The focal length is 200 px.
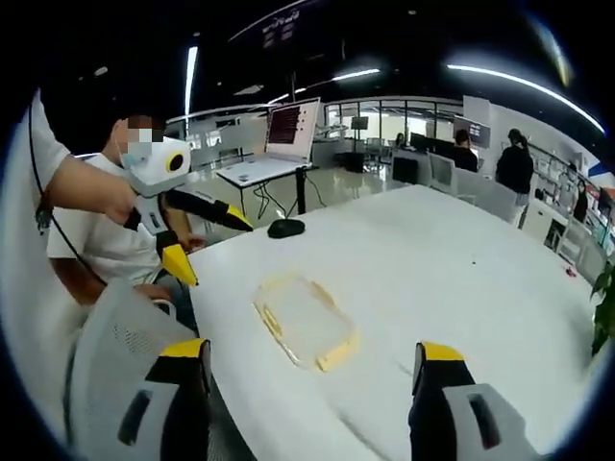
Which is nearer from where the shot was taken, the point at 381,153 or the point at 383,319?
the point at 383,319

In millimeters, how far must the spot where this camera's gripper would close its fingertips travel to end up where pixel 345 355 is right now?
160

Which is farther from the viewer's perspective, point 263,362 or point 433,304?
point 433,304

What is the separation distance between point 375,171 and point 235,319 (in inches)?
204.51

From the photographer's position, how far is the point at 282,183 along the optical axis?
369.0 centimetres

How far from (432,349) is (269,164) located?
753 millimetres

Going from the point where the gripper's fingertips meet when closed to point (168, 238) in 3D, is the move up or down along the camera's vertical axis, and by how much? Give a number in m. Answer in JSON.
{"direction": "up", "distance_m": 0.062}

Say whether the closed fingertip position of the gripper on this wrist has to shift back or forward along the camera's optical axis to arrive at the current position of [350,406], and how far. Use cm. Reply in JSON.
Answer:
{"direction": "forward", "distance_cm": 5.5}

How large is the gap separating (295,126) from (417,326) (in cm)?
73.2

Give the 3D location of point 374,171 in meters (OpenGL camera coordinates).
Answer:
(1.681, 1.877, -4.755)

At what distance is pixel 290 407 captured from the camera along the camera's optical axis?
185 mm

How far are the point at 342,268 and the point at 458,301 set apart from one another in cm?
25.6

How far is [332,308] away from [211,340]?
8.05 inches

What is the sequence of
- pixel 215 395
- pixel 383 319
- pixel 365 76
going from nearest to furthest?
pixel 215 395 → pixel 383 319 → pixel 365 76

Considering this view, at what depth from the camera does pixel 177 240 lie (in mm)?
187

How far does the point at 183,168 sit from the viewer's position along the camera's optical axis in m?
0.21

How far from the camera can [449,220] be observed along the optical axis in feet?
2.01

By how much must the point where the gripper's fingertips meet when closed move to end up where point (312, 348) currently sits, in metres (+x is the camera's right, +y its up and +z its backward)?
(-0.005, -0.092, -0.134)

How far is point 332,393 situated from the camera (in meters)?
0.20

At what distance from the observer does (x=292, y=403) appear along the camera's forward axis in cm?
19.0

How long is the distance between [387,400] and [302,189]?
0.85 meters

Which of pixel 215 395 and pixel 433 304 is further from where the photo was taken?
pixel 433 304

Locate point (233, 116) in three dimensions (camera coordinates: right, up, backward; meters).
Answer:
(-2.041, 3.470, -4.409)

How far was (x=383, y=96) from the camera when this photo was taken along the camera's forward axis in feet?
13.19

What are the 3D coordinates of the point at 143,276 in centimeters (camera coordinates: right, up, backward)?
(-54.8, -10.4, -50.4)

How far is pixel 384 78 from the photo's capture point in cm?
370.2

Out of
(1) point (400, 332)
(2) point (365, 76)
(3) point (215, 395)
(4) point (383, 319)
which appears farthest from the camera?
(2) point (365, 76)
